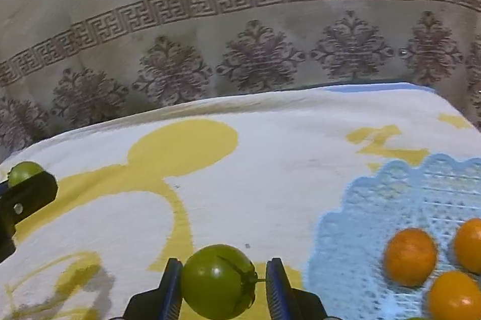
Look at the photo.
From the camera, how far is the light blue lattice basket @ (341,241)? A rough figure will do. The camera is 18 centimetres from the light blue lattice basket @ (341,241).
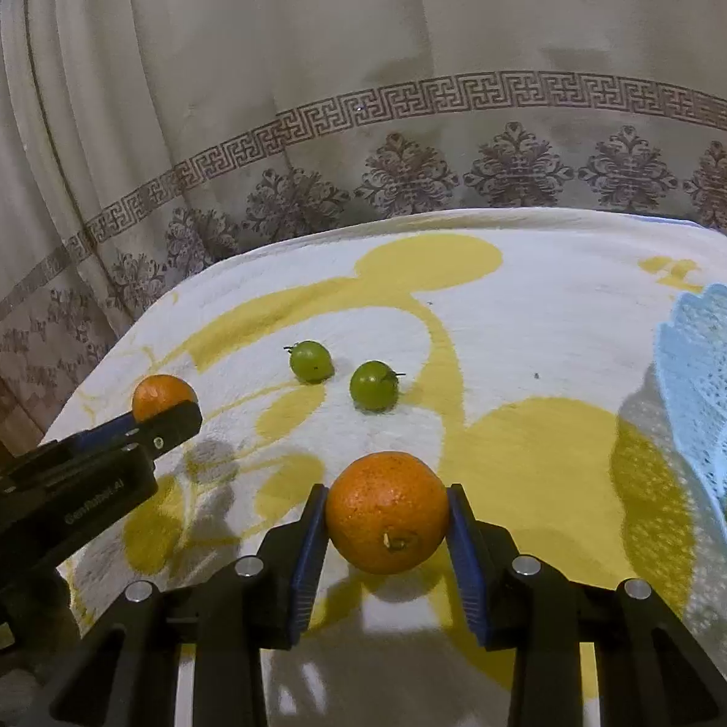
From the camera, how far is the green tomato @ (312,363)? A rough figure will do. The camera is 26 centimetres from the green tomato @ (312,363).
